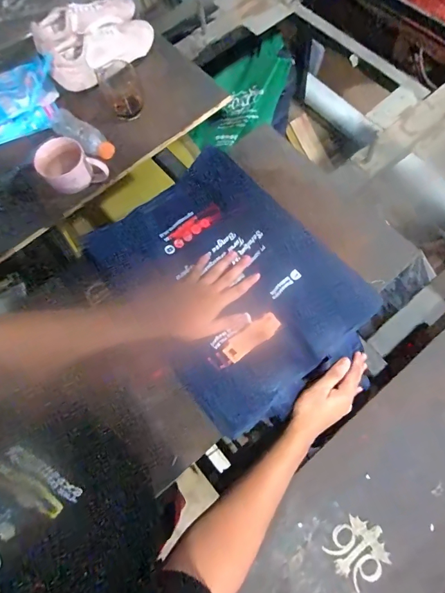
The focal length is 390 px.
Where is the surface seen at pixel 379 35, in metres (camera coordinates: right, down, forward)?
(0.547, -0.904, 1.297)

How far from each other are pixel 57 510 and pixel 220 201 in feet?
1.66

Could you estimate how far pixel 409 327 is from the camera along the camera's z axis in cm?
70.4

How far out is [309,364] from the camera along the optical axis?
0.57 m

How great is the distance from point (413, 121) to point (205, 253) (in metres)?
0.54

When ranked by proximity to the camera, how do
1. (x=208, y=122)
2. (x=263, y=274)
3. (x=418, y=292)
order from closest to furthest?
(x=263, y=274) → (x=418, y=292) → (x=208, y=122)

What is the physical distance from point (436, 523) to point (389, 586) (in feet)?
0.34

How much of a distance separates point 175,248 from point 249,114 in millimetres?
968

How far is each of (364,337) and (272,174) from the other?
0.36 meters

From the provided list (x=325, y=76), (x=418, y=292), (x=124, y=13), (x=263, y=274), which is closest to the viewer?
(x=263, y=274)

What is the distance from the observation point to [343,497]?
54.6 cm

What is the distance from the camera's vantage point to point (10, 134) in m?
0.81

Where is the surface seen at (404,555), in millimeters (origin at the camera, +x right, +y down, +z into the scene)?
(242, 340, 501)

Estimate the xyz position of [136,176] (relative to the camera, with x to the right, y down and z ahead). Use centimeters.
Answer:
(-25.6, -36.4, 117.3)

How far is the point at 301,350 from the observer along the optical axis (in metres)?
0.58

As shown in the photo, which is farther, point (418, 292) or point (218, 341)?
point (418, 292)

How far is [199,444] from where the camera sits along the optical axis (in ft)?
1.90

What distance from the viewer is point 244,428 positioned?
21.20 inches

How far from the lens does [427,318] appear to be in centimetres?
70.5

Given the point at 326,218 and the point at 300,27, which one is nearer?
the point at 326,218

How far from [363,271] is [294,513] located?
0.42 metres

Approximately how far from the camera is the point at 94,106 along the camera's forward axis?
2.776 ft

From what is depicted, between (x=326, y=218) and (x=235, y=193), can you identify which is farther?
(x=326, y=218)
